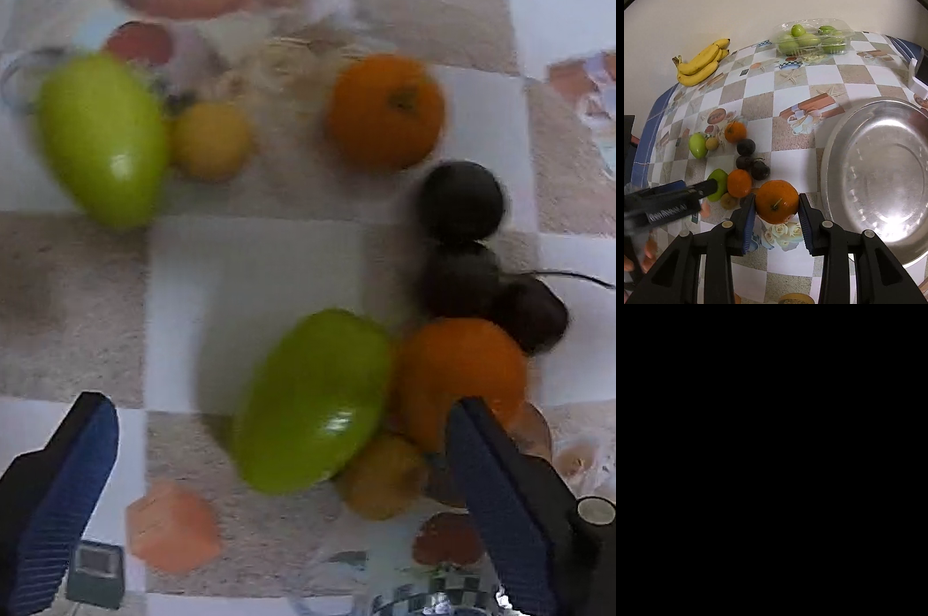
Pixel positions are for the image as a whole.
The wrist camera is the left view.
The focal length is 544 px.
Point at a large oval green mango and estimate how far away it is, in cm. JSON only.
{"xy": [312, 414], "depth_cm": 13.3}
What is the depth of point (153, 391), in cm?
16.0
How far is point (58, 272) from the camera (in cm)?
16.5
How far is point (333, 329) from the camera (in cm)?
13.9
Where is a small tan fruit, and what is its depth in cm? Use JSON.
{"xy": [383, 476], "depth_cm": 13.9}
